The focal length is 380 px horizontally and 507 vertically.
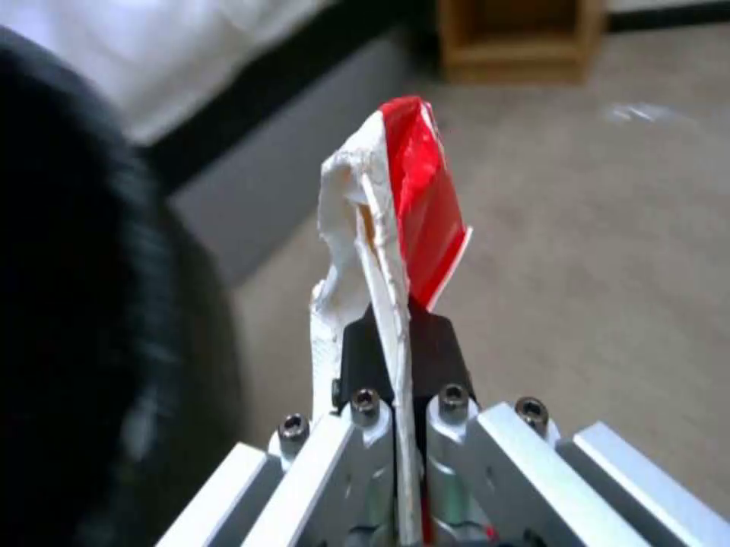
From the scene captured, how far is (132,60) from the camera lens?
515 millimetres

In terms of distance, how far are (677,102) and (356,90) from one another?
74.1 cm

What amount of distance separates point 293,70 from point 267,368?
1.584ft

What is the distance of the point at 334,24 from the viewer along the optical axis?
34.01 inches

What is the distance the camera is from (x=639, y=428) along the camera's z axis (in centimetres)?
41.8

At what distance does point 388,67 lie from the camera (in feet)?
3.542

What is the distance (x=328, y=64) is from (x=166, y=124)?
16.81 inches

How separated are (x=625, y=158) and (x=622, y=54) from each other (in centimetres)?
48.4

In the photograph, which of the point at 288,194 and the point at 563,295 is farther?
the point at 288,194

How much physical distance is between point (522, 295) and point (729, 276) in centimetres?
27.0

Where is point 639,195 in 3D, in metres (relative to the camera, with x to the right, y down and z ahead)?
(0.495, -0.100, 0.669)

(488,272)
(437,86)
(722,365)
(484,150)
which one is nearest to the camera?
(722,365)

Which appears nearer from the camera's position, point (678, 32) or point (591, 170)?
point (591, 170)

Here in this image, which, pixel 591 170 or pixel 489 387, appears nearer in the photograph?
pixel 489 387

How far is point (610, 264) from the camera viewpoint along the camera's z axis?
0.582m

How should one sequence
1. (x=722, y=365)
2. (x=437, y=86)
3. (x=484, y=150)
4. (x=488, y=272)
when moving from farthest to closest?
1. (x=437, y=86)
2. (x=484, y=150)
3. (x=488, y=272)
4. (x=722, y=365)

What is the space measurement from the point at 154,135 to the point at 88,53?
0.117 metres

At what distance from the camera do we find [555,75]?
1029 millimetres

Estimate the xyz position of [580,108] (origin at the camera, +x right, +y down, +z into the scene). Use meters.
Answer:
(0.536, -0.301, 0.925)

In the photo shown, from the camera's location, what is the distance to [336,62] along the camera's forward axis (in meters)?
0.910

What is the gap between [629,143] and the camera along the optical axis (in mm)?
780

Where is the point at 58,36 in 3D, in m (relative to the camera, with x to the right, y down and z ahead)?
(-0.372, -0.212, 0.451)

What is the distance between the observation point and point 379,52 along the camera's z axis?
104.0cm
